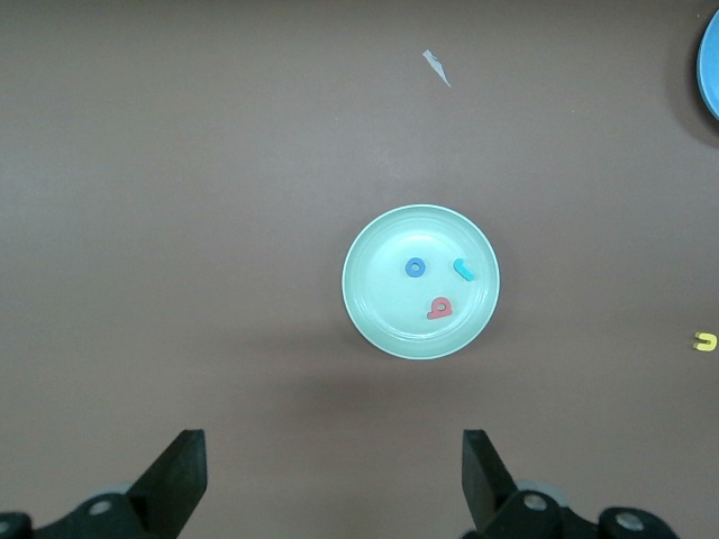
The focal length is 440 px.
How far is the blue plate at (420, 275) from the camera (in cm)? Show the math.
Physical size ≈ 19.6 cm
Edge pixels: (343, 281), (499, 281)
Size in pixels = 499 − 343 = 156 px
Depth = focal length × physical size / size in pixels = 440 × 19.6 / 156 = 55.3 cm
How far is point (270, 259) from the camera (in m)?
0.576
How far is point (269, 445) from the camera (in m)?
0.599
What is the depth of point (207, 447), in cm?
60.2
